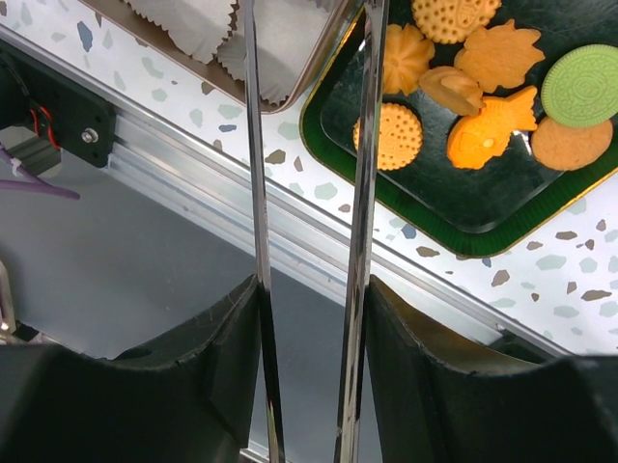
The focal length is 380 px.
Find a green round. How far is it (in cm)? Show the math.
Position in the image: (580, 86)
Edges: (579, 48), (579, 126)
Apparent size = 126 - 48 = 78 px
Physical size ~ 4.2 cm
Depth = focal length * physical size / apparent size = 380 * 4.2 / 78 = 20.5 cm
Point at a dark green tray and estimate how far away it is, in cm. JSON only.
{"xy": [475, 211], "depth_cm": 29.2}
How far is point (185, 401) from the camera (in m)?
0.058
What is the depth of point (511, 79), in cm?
21.9
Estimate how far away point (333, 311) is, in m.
0.402
